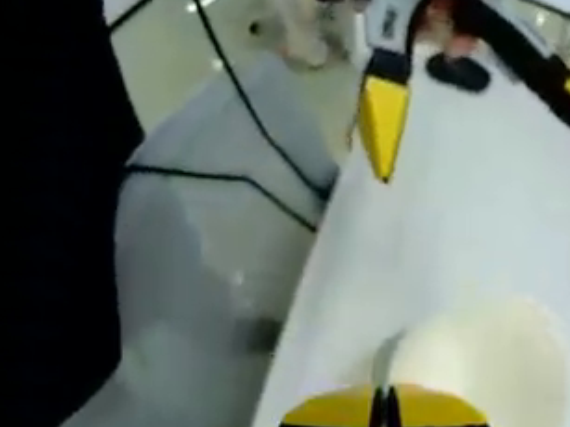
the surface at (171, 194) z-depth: 295 mm
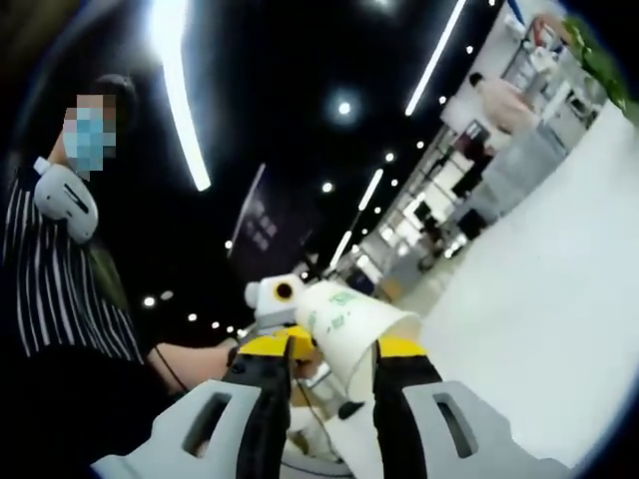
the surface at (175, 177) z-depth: 1707 mm
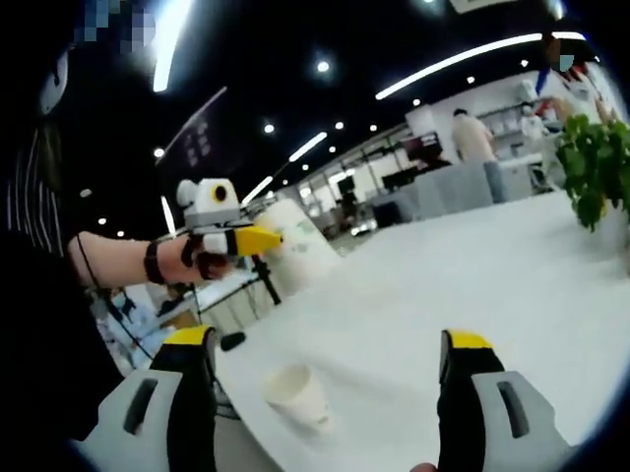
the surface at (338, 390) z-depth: 283 mm
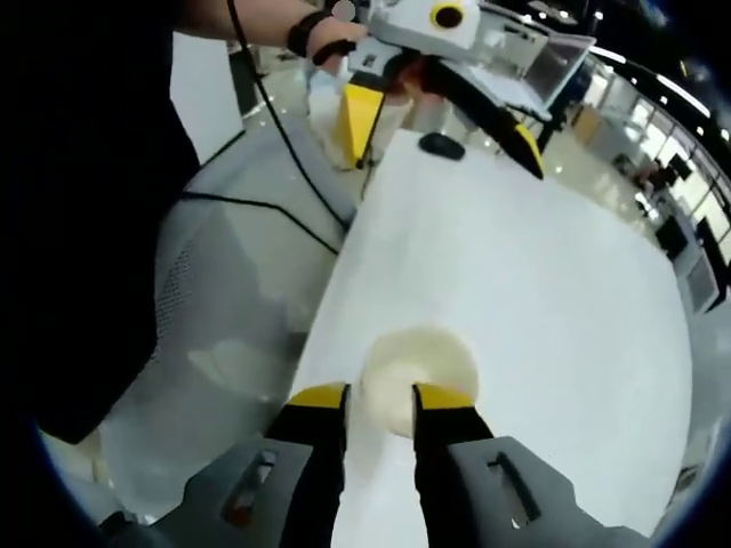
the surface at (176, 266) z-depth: 154 mm
